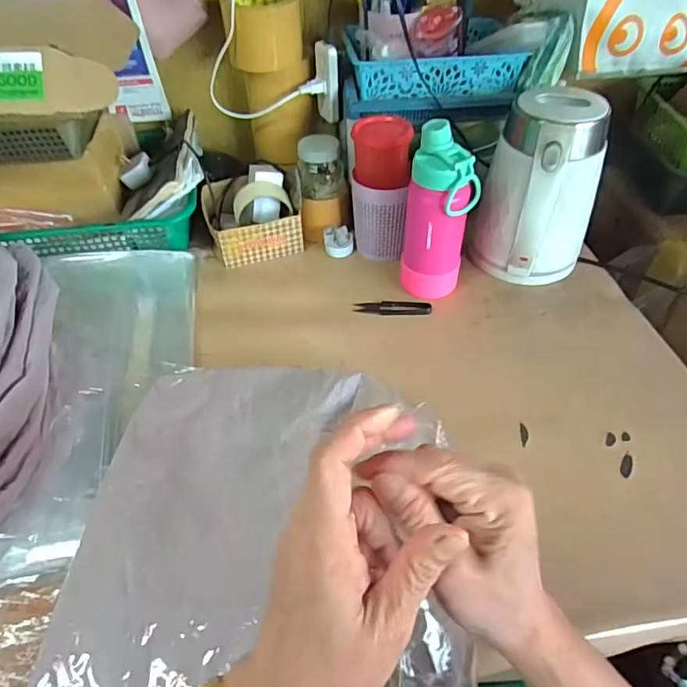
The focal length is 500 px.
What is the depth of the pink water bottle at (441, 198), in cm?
61.3
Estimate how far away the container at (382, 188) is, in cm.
68.6
